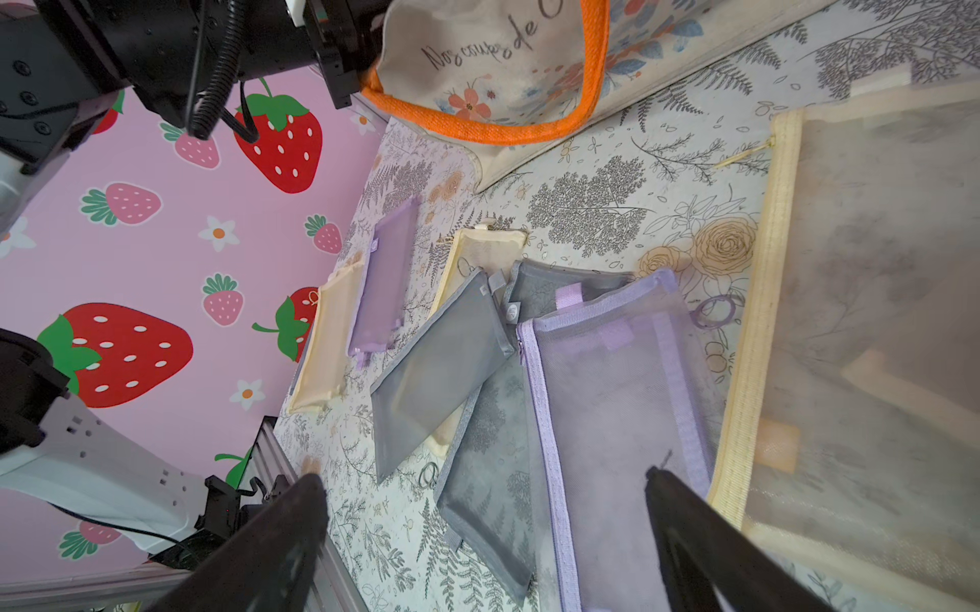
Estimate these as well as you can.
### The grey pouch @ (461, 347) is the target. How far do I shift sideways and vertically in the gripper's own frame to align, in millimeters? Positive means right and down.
[-28, 122]

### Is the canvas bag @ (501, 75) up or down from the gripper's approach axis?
up

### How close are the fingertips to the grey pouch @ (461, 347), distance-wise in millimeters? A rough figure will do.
279

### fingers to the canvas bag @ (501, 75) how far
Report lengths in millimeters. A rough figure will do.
241

